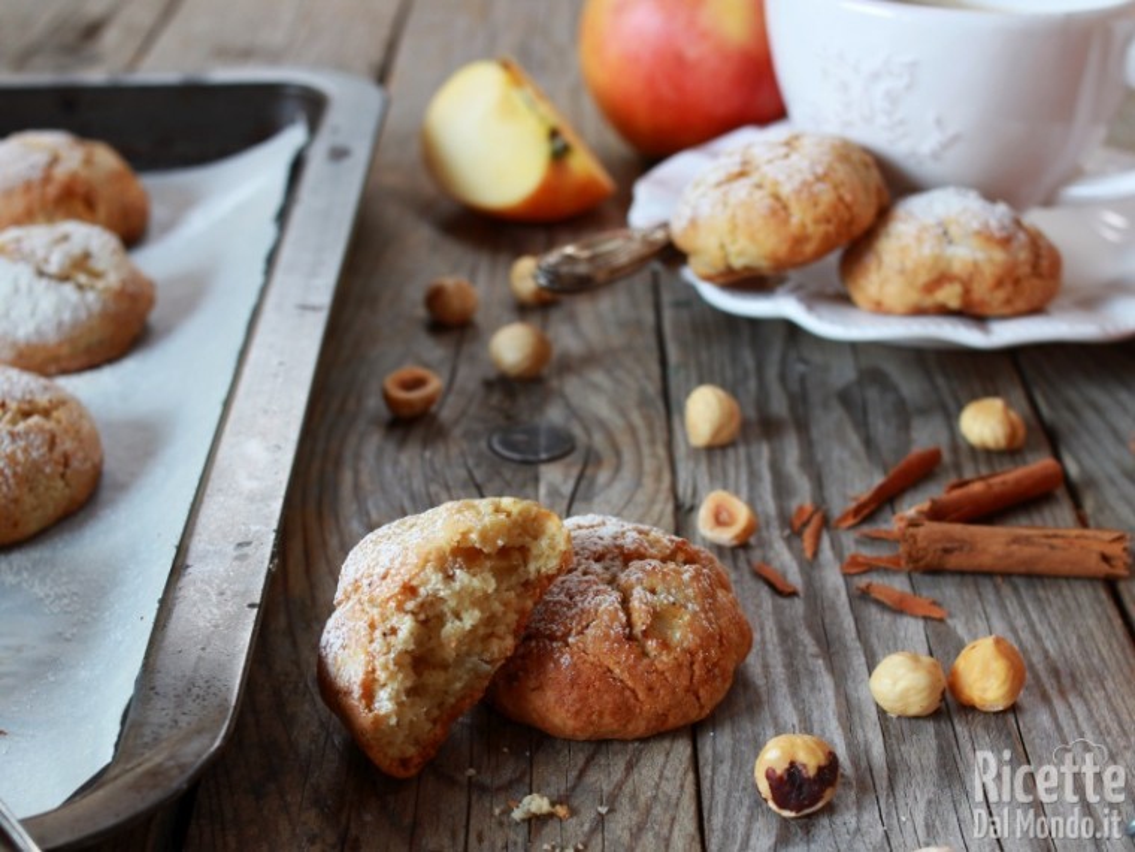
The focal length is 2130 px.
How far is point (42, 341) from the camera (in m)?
0.53
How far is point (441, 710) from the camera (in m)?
0.40
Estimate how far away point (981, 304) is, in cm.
51.0
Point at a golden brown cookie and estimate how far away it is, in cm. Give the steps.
Location: (432, 621)
Edges: (351, 731), (521, 501)
Apparent size = sqrt((521 - 351)^2 + (731 - 501)^2) = 286 px
Real size ≈ 5.3 cm
Distance from the camera = focal length * real size / apparent size = 2130 * 5.3 / 286 = 39.5 cm
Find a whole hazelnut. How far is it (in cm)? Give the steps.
Location: (796, 775)
Edges: (757, 789), (837, 758)
Apparent size = sqrt((837 - 757)^2 + (789 - 758)^2) = 86 px
Real size ≈ 1.6 cm
Distance from the camera = focal length * real size / apparent size = 2130 * 1.6 / 86 = 39.6 cm
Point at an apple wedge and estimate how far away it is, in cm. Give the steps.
Location: (508, 147)
Edges: (435, 94), (592, 207)
Apparent size = sqrt((592 - 435)^2 + (207 - 94)^2) = 193 px
Real size ≈ 5.6 cm
Distance from the camera = focal length * real size / apparent size = 2130 * 5.6 / 193 = 61.8 cm
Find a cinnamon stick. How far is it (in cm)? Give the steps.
Location: (1016, 550)
Edges: (899, 544), (1129, 556)
Apparent size = sqrt((1129 - 899)^2 + (556 - 544)^2) = 230 px
Real size ≈ 4.9 cm
Distance from the camera = focal length * real size / apparent size = 2130 * 4.9 / 230 = 45.4 cm
